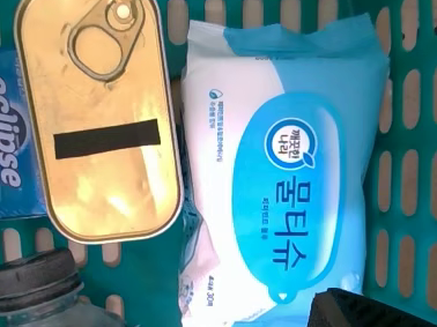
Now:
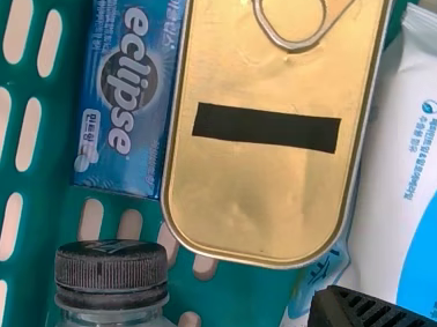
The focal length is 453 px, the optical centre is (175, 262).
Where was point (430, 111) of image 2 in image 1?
[216, 97]
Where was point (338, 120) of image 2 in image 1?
[155, 120]
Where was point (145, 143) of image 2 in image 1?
[30, 174]
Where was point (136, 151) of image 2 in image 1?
[27, 182]
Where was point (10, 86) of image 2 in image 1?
out of view
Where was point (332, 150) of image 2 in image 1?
[158, 142]
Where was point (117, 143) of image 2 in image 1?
[9, 180]
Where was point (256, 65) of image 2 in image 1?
[85, 97]
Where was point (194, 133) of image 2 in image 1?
[57, 157]
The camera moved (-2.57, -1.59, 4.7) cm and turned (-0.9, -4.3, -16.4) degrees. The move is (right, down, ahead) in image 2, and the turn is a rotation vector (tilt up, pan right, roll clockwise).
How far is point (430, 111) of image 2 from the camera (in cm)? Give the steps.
In image 1: (216, 97)
Lens distortion: small
Without the rotation = (216, 97) rotated by (0.9, 4.3, 16.4) degrees = (297, 110)
Shift in x = 297 - 430 = -133 px
Pixels from centre = 297 - 175 = 122 px
Depth = (focal length * move right - pixels from centre * move ahead) / shift = (453 * (-2.57) - 122 * 4.7) / (-133) = (-1164.21 - 573.4) / (-133) = -1737.61 / (-133) = 13.1 cm
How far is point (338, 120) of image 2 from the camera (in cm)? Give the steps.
In image 1: (155, 120)
Lens distortion: small
Without the rotation = (155, 120) rotated by (0.9, 4.3, 16.4) degrees = (231, 117)
Shift in x = 231 - 338 = -107 px
Pixels from centre = 231 - 175 = 56 px
Depth = (focal length * move right - pixels from centre * move ahead) / shift = (453 * (-2.57) - 56 * 4.7) / (-107) = (-1164.21 - 263.2) / (-107) = -1427.41 / (-107) = 13.3 cm
